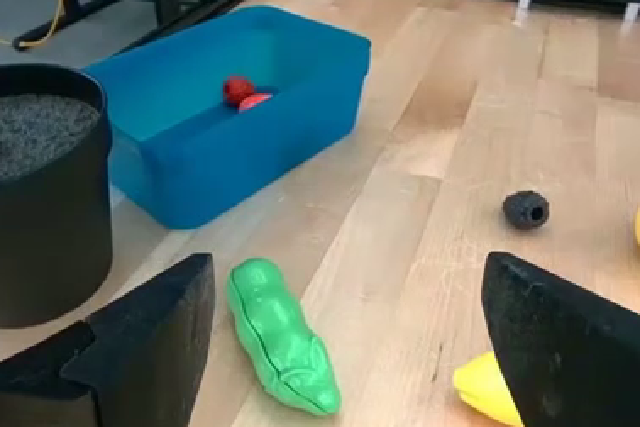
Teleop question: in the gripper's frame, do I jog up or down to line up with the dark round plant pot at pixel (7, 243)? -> Down
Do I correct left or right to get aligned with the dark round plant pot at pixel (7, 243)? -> Left
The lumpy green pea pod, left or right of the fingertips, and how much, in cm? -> Left by 1.7 cm
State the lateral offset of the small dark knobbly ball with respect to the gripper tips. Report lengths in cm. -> Right by 12.0 cm
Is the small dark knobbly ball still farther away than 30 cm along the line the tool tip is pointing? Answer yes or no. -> No
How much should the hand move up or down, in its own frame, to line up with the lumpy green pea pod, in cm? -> Down by 8.6 cm
